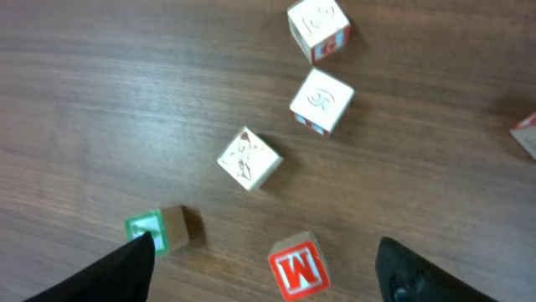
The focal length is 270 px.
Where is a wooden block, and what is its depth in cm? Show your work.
Pixel: (298, 264)
Endpoints: (275, 276), (323, 257)
Span in the image = sqrt((323 - 275)^2 + (276 - 257)^2) = 52 px
True span ≈ 3.2 cm
Distance = focal length * true span / span in the image = 270 * 3.2 / 52 = 16.6 cm
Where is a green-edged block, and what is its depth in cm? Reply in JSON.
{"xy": [147, 222], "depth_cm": 18.1}
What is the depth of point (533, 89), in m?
0.17
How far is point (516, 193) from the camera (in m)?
0.17
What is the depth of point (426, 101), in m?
0.19
